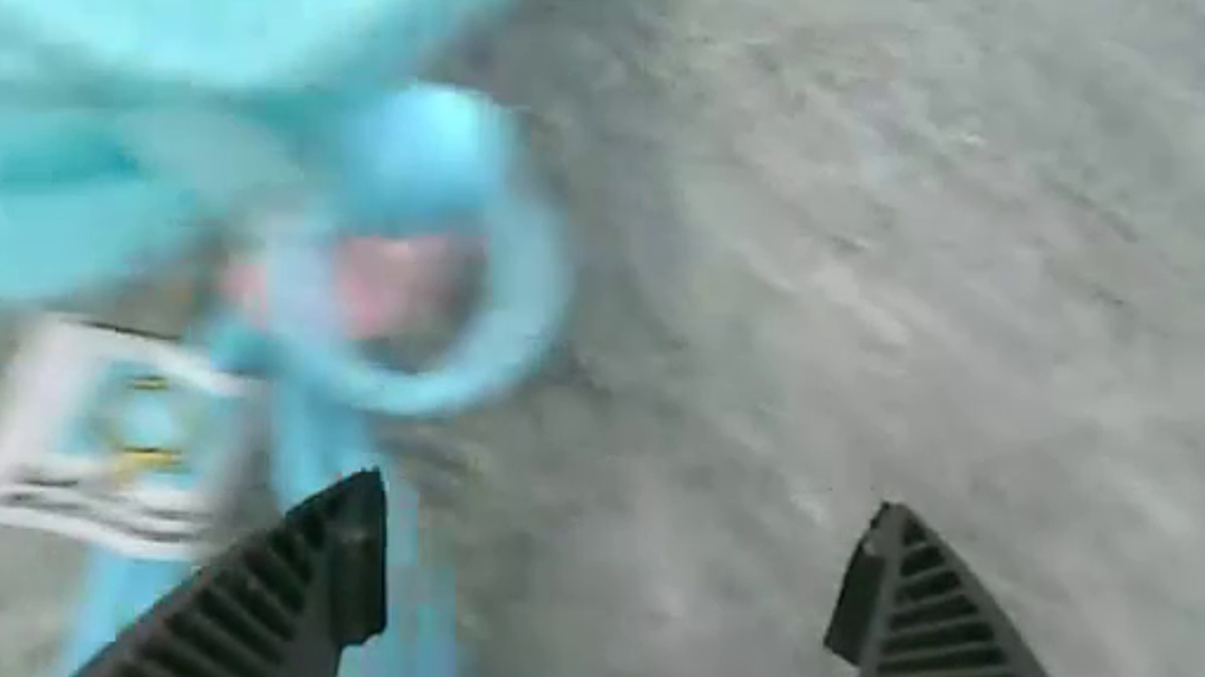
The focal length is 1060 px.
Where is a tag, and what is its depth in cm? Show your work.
Location: (116, 444)
Opposite edges: (86, 541), (132, 336)
Size in the image = √((132 - 86)² + (541 - 336)²) = 210 px
Physical size ≈ 3.3 cm
Depth = focal length × physical size / size in the image = 1060 × 3.3 / 210 = 16.7 cm
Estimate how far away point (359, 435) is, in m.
0.17
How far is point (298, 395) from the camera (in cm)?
17.4
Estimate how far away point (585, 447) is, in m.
0.18
